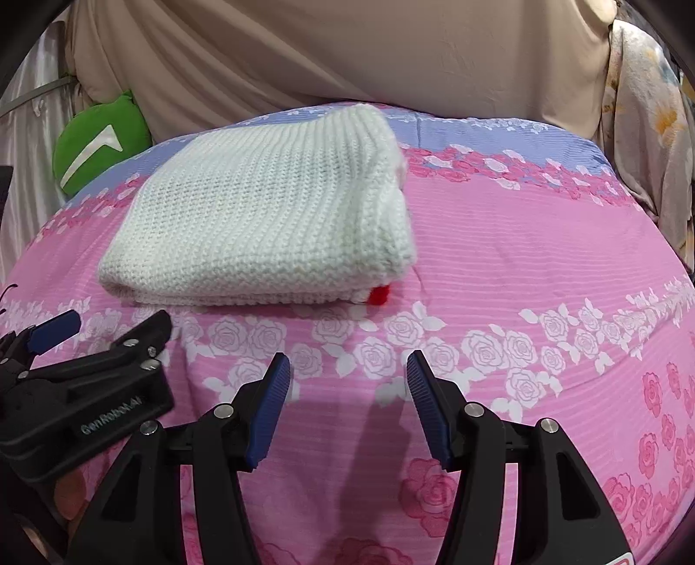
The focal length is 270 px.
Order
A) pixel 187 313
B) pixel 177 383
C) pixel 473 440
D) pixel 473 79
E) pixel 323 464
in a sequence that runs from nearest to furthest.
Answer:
pixel 473 440
pixel 323 464
pixel 177 383
pixel 187 313
pixel 473 79

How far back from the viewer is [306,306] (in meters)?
0.15

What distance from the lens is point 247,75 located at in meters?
0.40

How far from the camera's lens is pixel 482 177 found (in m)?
0.26

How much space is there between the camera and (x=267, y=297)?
14.5cm

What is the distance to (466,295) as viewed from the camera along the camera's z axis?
165 mm

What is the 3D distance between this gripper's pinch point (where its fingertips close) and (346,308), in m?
0.04

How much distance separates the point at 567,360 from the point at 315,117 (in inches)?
18.76

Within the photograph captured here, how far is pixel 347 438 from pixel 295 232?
101mm

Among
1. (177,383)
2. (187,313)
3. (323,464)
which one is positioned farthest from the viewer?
(187,313)

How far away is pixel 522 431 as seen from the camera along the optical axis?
0.07 meters

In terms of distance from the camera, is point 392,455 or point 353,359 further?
point 353,359

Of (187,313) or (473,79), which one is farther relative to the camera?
(473,79)

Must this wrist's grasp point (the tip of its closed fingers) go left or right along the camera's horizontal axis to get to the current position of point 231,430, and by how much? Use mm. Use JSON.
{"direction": "left", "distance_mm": 36}

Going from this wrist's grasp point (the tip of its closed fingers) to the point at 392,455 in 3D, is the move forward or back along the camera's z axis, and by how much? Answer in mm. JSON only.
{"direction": "back", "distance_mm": 23}

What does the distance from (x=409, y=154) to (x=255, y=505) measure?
35.8cm

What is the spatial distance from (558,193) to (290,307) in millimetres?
345

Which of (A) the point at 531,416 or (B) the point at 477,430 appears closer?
(B) the point at 477,430

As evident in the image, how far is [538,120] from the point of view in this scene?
36.6 cm

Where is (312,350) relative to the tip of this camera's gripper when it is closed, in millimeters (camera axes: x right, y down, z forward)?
(-19, -6, 10)

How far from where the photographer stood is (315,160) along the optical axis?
0.491ft

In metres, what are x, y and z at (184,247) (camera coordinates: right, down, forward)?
(-0.095, -0.027, 0.135)

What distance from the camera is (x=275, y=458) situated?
10.6 cm

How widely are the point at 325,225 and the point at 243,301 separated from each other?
0.07 metres

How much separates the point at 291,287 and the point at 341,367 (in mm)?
47

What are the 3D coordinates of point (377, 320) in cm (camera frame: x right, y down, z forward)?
(1.7, 1.5, 15.1)

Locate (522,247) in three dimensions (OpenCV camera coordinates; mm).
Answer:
(149, -39, 191)
